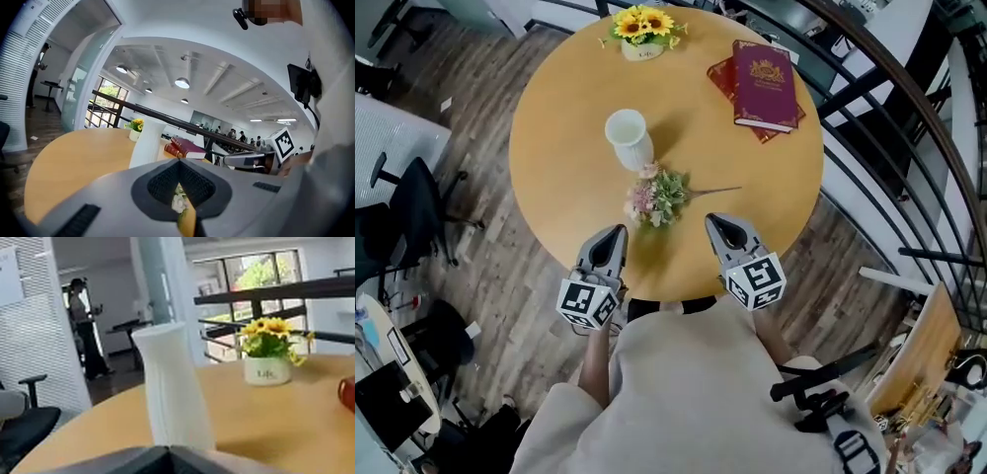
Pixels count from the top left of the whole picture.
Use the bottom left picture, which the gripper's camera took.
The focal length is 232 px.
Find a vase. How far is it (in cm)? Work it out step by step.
Location: (171, 388)
Endpoints: (146, 396), (200, 383)
Span in the image = √((200 - 146)² + (396 - 383)²) = 56 px
Actual span ≈ 7.6 cm
Depth = focal length · actual span / span in the image = 232 · 7.6 / 56 = 31.5 cm
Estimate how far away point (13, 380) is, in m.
1.628
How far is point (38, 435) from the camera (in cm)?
118.8
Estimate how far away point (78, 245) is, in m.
4.128
